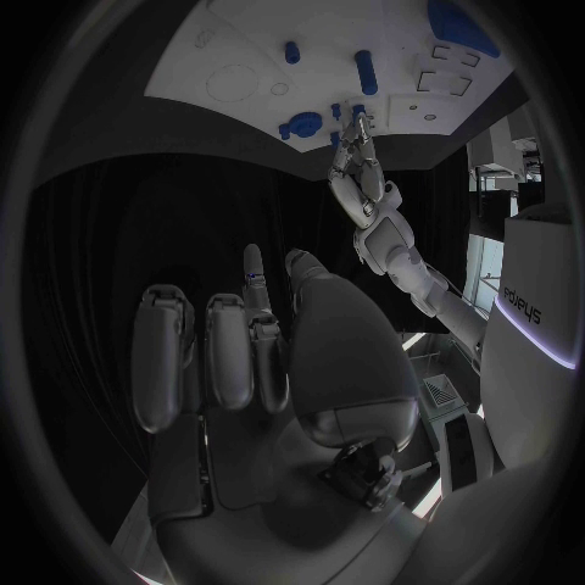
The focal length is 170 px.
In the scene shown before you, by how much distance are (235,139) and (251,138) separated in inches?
1.32

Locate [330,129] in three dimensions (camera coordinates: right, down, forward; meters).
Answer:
(0.087, -0.271, 0.272)

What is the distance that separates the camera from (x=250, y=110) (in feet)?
0.598

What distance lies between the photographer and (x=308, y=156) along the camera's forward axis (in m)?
0.445

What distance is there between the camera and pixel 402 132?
0.801 feet

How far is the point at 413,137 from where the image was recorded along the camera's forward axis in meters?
0.258

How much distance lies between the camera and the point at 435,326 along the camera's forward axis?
1.205 m

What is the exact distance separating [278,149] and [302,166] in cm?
20.3

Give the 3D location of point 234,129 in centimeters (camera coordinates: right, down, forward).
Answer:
(-10.0, -23.7, 23.3)

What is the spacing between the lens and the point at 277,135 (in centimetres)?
27.8

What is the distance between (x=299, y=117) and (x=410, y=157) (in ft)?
1.498

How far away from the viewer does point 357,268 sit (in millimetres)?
1045

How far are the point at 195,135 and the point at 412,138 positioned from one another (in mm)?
479

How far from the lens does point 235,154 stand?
0.336 m

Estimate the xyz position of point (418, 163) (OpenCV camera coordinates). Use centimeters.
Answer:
(49.7, -39.3, 43.8)

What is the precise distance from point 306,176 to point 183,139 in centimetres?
58.3

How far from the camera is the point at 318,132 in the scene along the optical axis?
28.1 centimetres
